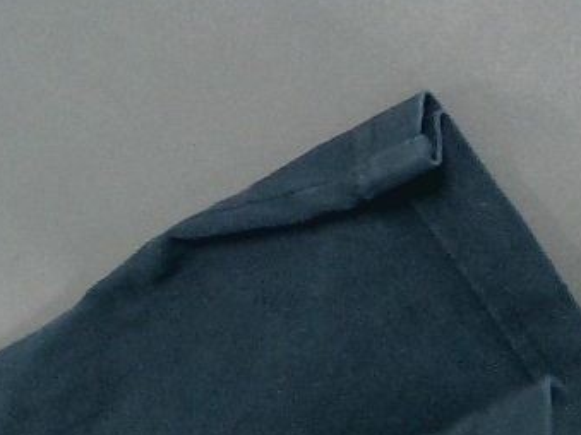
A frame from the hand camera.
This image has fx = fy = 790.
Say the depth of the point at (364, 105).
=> 225 millimeters
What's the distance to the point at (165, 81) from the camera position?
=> 234 millimeters
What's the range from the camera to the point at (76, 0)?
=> 233 millimeters
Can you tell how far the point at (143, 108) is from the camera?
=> 237 millimeters
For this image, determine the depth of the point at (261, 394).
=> 238 millimeters
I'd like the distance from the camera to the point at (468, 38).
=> 216 millimeters
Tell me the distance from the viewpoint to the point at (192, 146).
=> 236 millimeters
